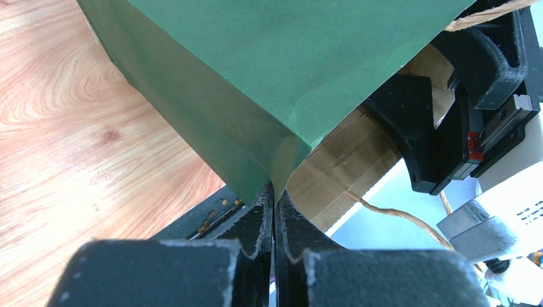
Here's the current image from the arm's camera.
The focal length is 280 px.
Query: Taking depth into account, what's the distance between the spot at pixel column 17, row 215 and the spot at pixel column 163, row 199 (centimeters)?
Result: 12.7
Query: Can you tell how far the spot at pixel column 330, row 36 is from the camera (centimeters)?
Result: 12.1
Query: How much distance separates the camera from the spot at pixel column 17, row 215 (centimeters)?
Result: 25.3
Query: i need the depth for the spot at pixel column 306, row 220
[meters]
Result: 0.093
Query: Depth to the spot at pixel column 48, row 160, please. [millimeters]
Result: 262
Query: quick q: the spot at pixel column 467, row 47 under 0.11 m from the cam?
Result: Nope.
